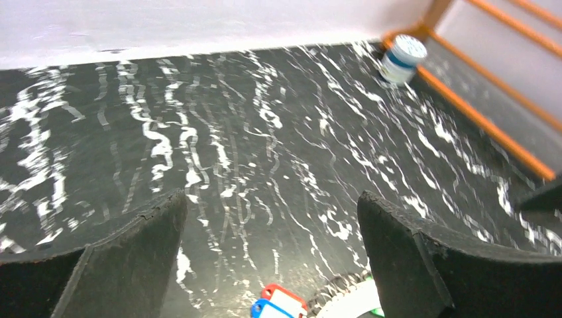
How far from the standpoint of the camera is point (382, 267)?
0.11m

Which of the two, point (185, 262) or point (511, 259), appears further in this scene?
point (185, 262)

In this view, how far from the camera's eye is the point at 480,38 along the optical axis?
61.8 cm

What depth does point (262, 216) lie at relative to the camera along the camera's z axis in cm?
34.8

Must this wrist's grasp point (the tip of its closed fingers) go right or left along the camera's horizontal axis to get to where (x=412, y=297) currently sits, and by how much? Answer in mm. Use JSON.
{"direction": "right", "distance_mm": 46}

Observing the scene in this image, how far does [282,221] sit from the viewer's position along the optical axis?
34.9 centimetres

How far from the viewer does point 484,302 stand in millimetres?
60

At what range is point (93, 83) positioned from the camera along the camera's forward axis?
1.386ft

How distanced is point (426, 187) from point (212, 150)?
320mm

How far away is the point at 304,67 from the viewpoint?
1.806ft

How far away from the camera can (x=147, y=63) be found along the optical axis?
472 mm

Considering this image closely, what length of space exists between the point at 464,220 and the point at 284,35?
0.46 metres

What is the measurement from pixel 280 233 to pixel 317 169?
0.378 feet

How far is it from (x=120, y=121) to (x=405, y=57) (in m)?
0.50

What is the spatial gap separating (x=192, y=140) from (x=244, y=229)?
5.82 inches

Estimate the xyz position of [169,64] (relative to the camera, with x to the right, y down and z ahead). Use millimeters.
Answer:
(-179, -164, 481)

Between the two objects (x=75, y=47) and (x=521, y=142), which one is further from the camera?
(x=521, y=142)

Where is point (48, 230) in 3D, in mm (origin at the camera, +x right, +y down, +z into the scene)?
(-234, 71, 290)

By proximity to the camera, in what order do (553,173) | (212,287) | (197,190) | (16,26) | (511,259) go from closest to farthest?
(511,259)
(212,287)
(197,190)
(16,26)
(553,173)

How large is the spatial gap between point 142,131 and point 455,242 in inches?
15.42

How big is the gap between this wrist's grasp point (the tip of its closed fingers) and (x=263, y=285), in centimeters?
18.9

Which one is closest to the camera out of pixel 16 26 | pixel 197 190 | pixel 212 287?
pixel 212 287

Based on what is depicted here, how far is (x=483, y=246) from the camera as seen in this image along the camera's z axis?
0.246 ft

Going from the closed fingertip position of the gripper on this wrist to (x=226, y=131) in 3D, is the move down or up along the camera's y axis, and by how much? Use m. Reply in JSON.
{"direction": "up", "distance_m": 0.062}

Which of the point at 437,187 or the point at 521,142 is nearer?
the point at 437,187

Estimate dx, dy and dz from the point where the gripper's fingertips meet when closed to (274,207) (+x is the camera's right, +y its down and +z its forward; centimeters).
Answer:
(0.1, 3.9, 21.0)

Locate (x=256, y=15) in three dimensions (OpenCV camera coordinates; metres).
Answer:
(-0.035, -0.266, 0.519)
